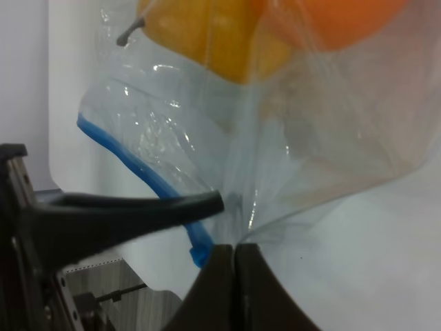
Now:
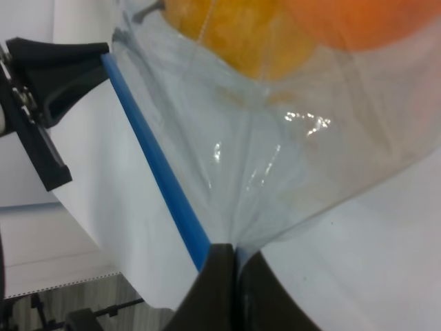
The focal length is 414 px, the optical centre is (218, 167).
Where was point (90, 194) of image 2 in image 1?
[91, 181]
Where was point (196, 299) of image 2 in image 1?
on the gripper
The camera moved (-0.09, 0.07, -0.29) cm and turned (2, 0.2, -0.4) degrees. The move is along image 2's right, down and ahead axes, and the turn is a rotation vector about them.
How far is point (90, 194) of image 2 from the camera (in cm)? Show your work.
In image 1: (91, 181)
Lens distortion: small
Without the rotation = (91, 181) rotated by (-2, -0.2, 0.4) degrees = (89, 195)
Disparity in x = 89 - 90 = -1 px, too small to triangulate
Depth ≈ 54.3 cm
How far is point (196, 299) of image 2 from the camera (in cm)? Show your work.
In image 1: it moves with the camera, so can't triangulate
Depth ≈ 8.7 cm
